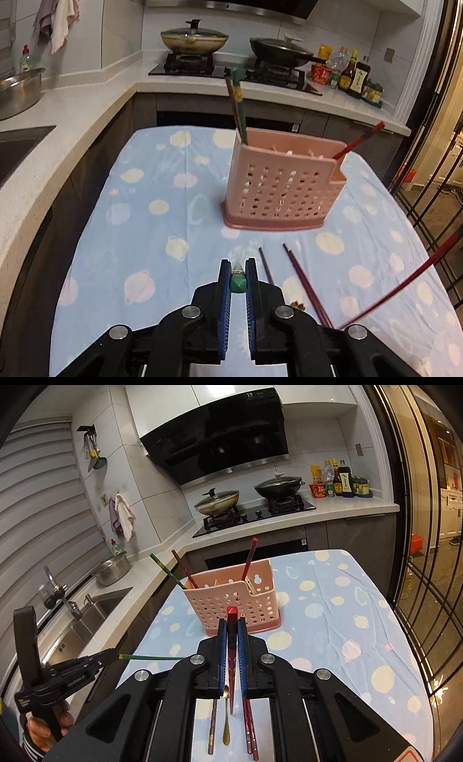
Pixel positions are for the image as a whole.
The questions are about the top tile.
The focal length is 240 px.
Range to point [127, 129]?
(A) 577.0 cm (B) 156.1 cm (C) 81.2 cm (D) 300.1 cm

(C)

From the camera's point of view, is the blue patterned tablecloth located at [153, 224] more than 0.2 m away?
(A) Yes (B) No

(A)

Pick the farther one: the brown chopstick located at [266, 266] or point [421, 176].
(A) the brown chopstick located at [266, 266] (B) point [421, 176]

(B)

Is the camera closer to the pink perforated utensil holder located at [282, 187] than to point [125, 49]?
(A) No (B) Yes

(B)

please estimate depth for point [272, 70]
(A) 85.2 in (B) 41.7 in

(B)

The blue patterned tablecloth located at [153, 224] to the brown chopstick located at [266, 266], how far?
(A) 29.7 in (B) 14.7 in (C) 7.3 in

(C)

